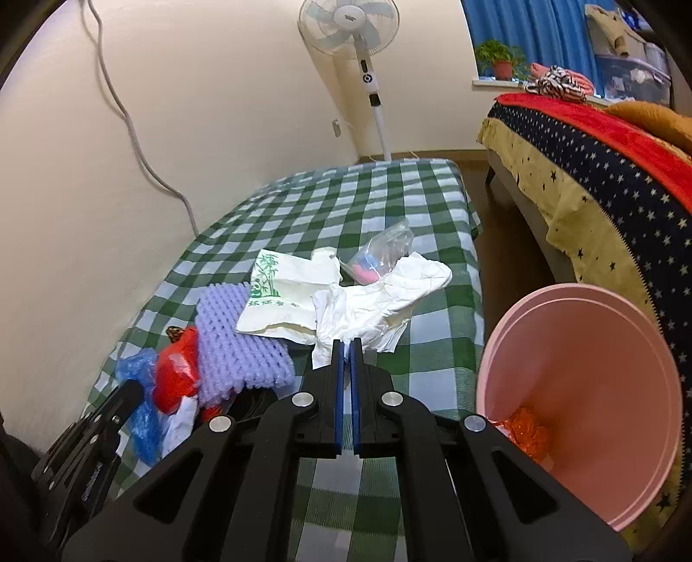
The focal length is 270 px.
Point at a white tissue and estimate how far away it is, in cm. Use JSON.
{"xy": [373, 313], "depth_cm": 13.7}
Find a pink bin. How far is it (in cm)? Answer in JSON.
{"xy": [539, 359], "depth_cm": 25.1}
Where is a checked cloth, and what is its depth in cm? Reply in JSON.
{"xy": [347, 508], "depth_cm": 11.9}
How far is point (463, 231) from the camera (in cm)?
28.5
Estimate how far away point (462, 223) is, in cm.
29.6
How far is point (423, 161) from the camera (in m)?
0.48
